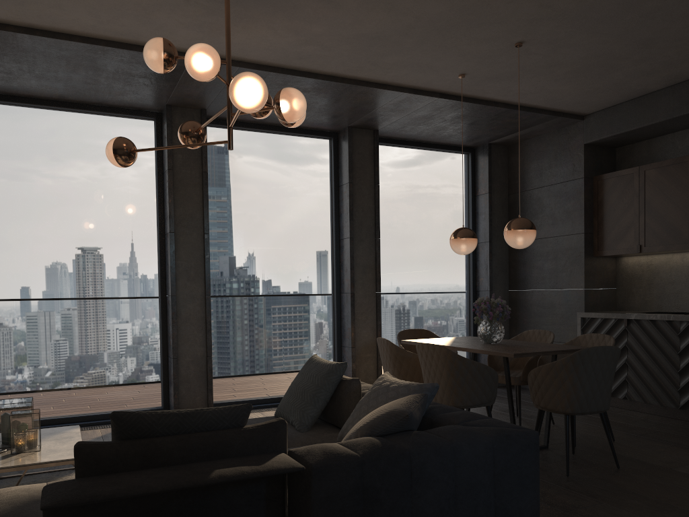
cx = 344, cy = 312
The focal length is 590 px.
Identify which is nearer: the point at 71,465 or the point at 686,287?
the point at 71,465

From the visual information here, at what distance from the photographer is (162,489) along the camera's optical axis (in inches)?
76.2

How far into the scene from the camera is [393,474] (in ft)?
7.51

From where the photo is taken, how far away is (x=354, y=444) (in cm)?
237

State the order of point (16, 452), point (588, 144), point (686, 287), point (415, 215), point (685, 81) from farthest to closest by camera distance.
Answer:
point (415, 215) → point (588, 144) → point (686, 287) → point (685, 81) → point (16, 452)

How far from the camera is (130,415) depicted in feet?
7.09

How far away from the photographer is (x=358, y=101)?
5607mm

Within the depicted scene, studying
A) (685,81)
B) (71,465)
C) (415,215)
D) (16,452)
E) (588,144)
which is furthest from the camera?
(415,215)

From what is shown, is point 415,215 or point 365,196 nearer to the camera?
point 365,196

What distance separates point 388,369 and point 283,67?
2613 millimetres

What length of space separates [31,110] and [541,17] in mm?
4395

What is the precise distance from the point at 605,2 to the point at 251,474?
3.73 metres

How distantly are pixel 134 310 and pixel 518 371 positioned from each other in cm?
368

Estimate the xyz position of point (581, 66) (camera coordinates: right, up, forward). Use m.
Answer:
(1.98, 2.06, 4.97)

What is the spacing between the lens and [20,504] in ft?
7.66

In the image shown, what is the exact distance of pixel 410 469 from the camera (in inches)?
92.1

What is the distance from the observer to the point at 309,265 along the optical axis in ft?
21.6

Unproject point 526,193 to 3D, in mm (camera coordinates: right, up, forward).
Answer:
(2195, 1440, 7167)

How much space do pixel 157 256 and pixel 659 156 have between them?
5.20 meters

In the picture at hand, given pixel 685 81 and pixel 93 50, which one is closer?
pixel 93 50

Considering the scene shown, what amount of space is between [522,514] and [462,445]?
43cm

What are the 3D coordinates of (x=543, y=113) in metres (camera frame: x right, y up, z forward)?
(2.04, 2.05, 6.11)

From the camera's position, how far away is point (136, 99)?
214 inches
